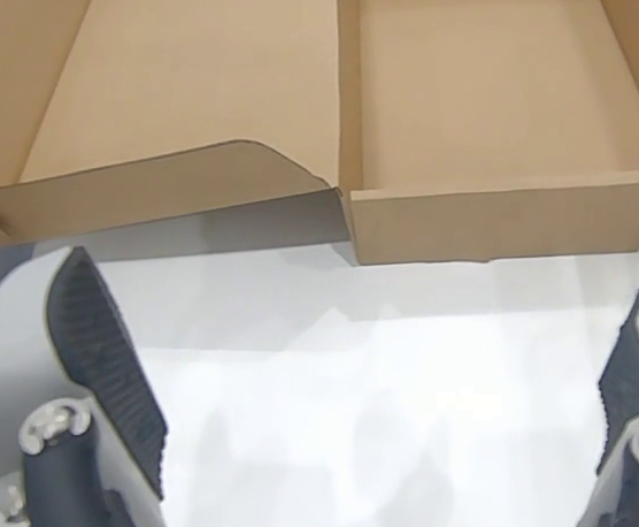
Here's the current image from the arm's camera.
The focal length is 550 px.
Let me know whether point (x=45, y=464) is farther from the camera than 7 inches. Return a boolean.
False

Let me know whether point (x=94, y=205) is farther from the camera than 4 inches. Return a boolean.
True

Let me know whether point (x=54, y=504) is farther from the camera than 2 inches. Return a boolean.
True

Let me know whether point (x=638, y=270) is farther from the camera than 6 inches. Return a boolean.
True

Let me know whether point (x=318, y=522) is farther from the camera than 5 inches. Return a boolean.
True

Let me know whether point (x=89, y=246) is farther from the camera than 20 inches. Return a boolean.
False

